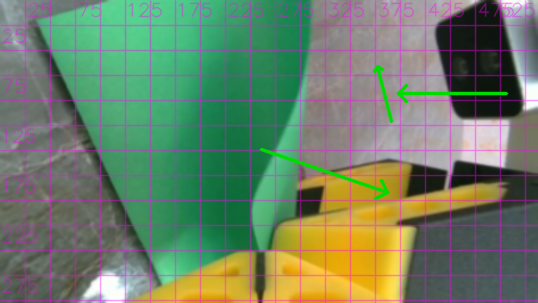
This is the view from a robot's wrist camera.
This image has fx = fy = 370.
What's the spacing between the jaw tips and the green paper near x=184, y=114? 4.7 cm.
